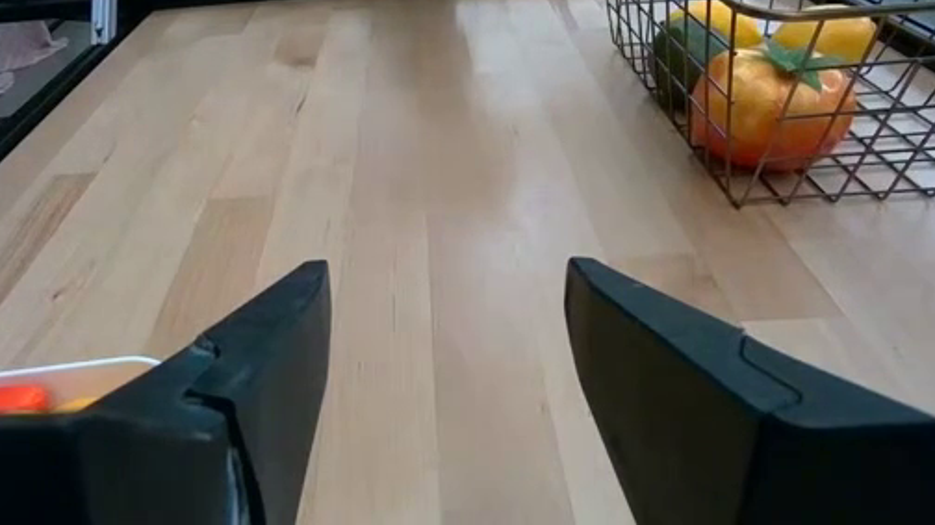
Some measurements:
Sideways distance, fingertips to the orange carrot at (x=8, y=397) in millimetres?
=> left 120 millimetres
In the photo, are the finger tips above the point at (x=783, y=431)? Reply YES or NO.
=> YES
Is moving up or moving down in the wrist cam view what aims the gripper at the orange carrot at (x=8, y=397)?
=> down
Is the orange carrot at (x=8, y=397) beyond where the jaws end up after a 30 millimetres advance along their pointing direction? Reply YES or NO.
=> YES
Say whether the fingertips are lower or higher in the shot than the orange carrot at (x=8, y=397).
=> higher
